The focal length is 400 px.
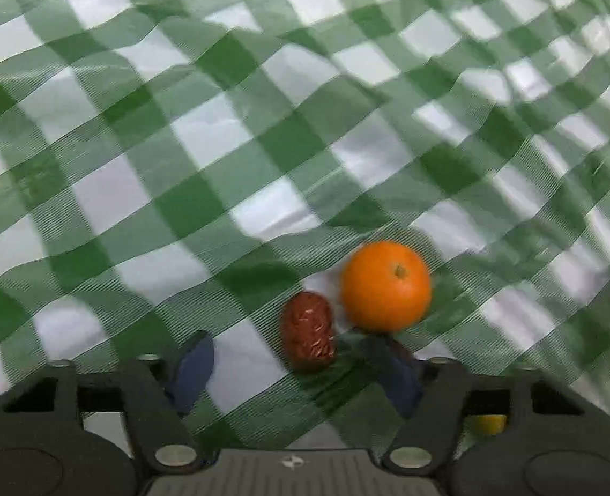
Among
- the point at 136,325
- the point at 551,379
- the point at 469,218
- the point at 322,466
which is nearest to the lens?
the point at 322,466

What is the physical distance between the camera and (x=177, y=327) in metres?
0.164

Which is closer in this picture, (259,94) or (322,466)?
(322,466)

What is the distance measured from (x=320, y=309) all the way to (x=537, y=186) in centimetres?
13.8

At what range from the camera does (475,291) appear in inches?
6.59

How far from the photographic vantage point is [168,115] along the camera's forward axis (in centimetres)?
19.1

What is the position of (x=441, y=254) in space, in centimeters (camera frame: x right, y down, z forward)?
(6.3, 0.3, 17.6)

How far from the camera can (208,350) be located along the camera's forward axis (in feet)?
0.445

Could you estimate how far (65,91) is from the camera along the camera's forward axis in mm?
163

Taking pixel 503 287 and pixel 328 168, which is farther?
pixel 328 168

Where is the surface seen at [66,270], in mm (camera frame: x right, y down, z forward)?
(-115, 11, 167)

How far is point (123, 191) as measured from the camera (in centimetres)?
18.3

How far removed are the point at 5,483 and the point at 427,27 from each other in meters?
0.305

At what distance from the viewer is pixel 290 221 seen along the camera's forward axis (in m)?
0.187

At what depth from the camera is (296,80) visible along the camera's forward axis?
0.650 ft

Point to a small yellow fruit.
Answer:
(486, 422)

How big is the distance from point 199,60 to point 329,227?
0.114 m

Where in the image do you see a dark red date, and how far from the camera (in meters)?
[308,331], 0.153 meters

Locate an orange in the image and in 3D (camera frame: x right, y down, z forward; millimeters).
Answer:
(386, 286), at (31, 15, 150)

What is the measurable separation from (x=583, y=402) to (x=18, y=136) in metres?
0.247
